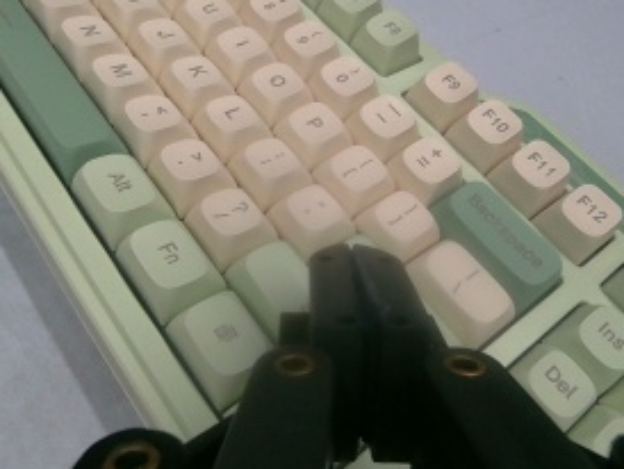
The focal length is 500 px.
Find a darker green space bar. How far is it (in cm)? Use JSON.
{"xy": [64, 121], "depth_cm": 12.7}
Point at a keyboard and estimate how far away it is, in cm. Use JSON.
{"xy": [217, 135], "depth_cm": 13.5}
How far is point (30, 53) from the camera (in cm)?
13.7
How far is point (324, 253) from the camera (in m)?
0.107
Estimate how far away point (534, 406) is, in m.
0.063
